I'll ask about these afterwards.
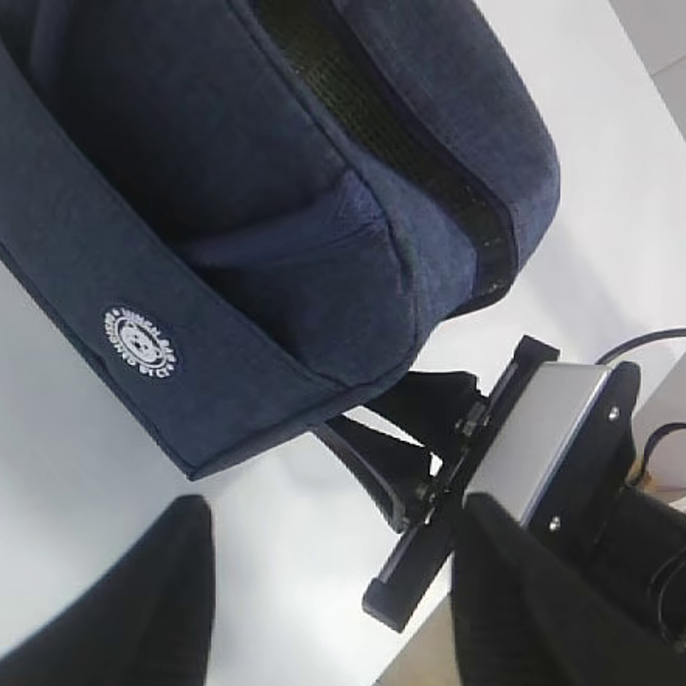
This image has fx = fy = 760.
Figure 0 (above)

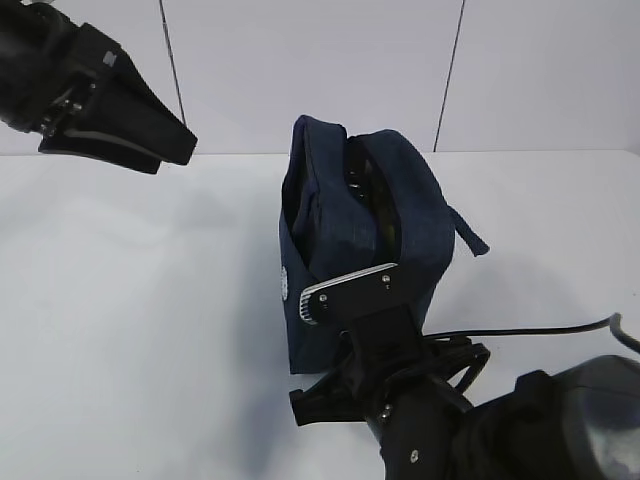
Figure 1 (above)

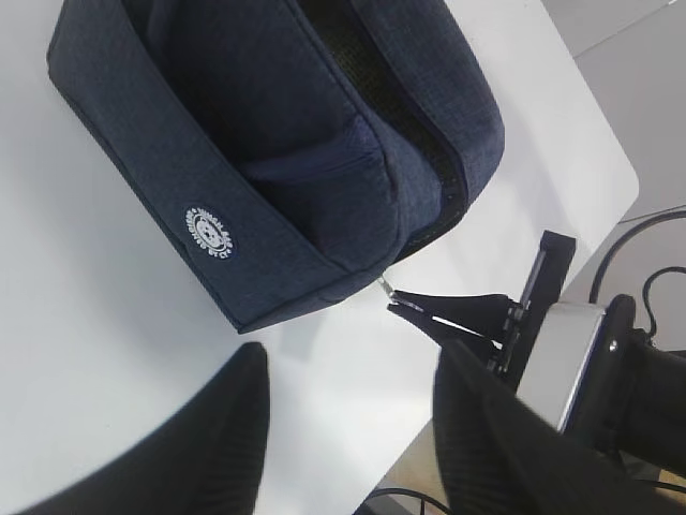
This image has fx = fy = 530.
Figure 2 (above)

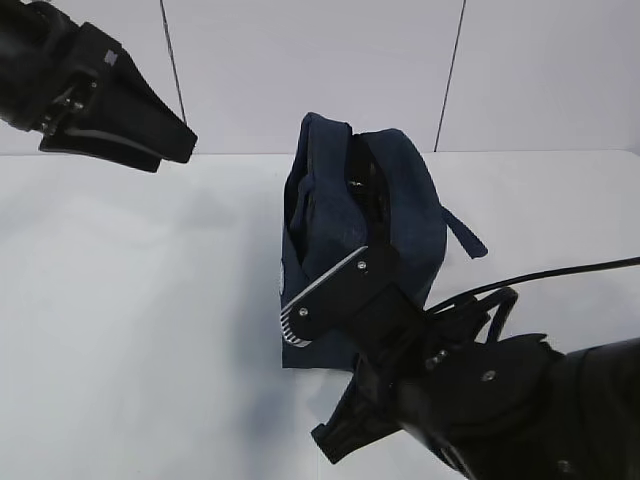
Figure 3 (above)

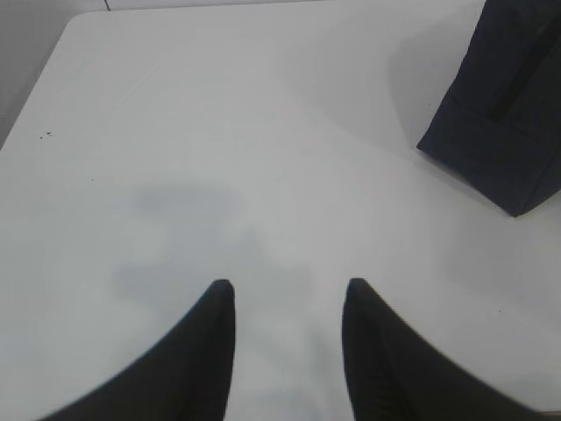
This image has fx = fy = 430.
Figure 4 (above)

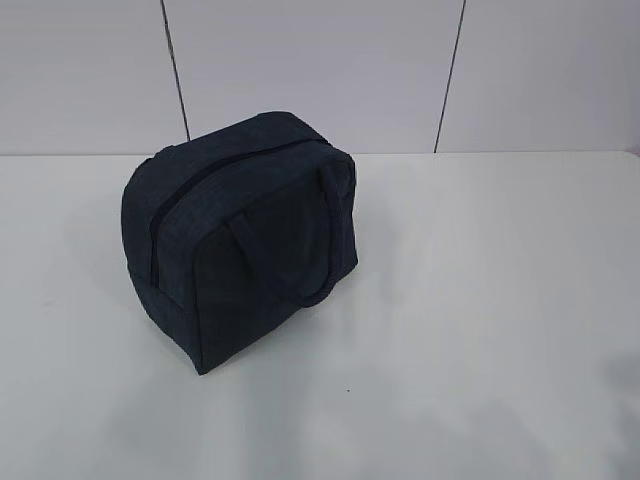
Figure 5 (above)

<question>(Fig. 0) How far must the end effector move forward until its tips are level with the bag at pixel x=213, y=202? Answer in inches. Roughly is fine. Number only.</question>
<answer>6</answer>
